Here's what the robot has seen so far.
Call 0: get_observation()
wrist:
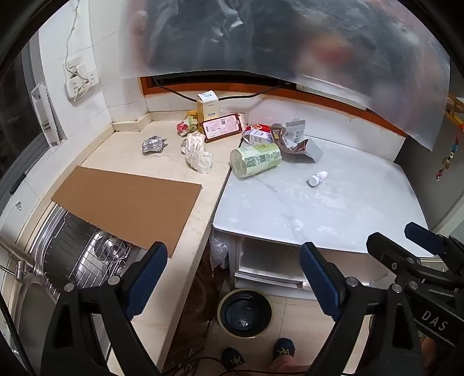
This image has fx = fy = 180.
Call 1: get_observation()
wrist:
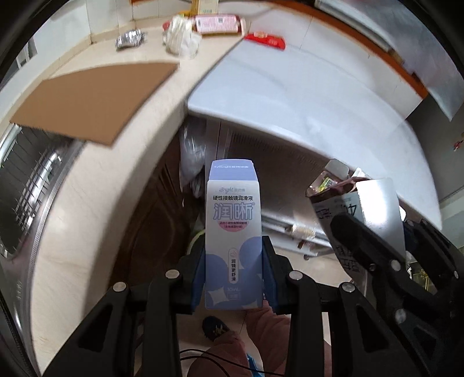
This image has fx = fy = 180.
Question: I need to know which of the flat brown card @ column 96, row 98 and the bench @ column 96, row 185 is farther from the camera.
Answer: the flat brown card

